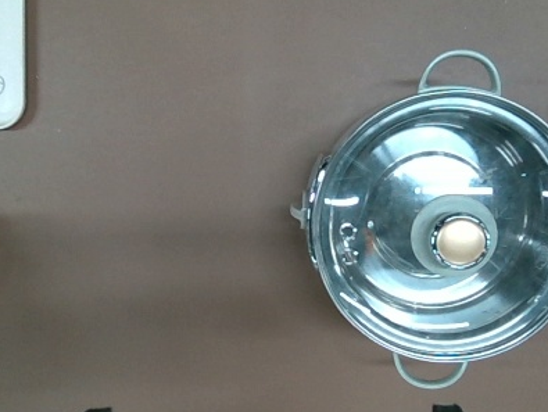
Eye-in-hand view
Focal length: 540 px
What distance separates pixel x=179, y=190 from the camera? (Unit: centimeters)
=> I'd say 62.4 centimeters.
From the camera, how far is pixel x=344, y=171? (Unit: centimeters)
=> Approximately 48.9 centimeters.
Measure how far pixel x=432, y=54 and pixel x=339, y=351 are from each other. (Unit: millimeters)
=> Close to 348 millimeters.
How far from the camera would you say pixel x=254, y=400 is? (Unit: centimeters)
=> Approximately 63.6 centimeters.
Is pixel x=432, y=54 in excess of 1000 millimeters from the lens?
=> no
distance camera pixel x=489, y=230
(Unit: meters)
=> The camera is 0.415 meters from pixel x=489, y=230.
